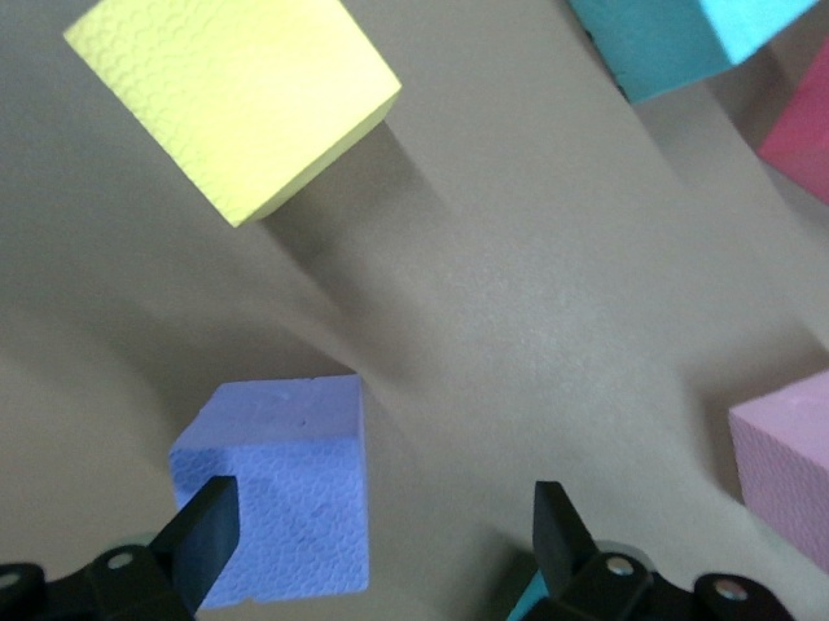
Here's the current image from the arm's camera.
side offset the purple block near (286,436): 3.1 cm left
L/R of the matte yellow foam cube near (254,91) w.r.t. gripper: Left
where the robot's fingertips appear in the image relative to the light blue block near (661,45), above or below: Below
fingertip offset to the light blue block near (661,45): 9.3 cm right, 15.3 cm up, 1.8 cm forward
